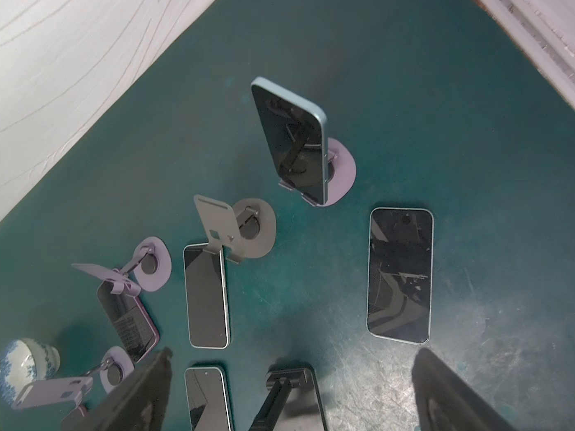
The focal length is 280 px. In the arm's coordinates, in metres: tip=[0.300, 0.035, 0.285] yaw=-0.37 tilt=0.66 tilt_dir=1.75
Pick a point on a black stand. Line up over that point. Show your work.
Black stand: at (290, 420)
Going straight down, the gripper lands at: (371, 273)
Error right in the image ~ -0.106 m
Error up in the image ~ -0.186 m
Image right, in the arm's axes = (cos(yaw), sin(yaw)) = (cos(-0.37), sin(-0.37)) = (0.932, -0.362)
Image up, in the arm's axes = (-sin(yaw), cos(yaw)) = (0.362, 0.932)
Move = error right * image right + error up * image up = -0.106 * (0.932, -0.362) + (-0.186) * (0.362, 0.932) = (-0.166, -0.135) m
New position = tip + move = (0.300, 0.035) + (-0.166, -0.135) = (0.134, -0.100) m
Length of the move = sqrt((-0.166)**2 + (-0.135)**2) = 0.214 m
Lined up before the move (within 0.02 m)? 0.214 >= 0.02, so no
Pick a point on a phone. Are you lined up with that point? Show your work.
Phone: at (402, 227)
Going straight down, the gripper lands at: (371, 273)
Error right in the image ~ 0.037 m
Error up in the image ~ 0.054 m
Image right, in the arm's axes = (cos(yaw), sin(yaw)) = (cos(-0.37), sin(-0.37)) = (0.932, -0.362)
Image up, in the arm's axes = (-sin(yaw), cos(yaw)) = (0.362, 0.932)
Move = error right * image right + error up * image up = 0.037 * (0.932, -0.362) + 0.054 * (0.362, 0.932) = (0.054, 0.037) m
New position = tip + move = (0.300, 0.035) + (0.054, 0.037) = (0.354, 0.072) m
Length of the move = sqrt(0.054**2 + 0.037**2) = 0.065 m
Lined up (within 0.02 m)? 0.065 >= 0.02, so no
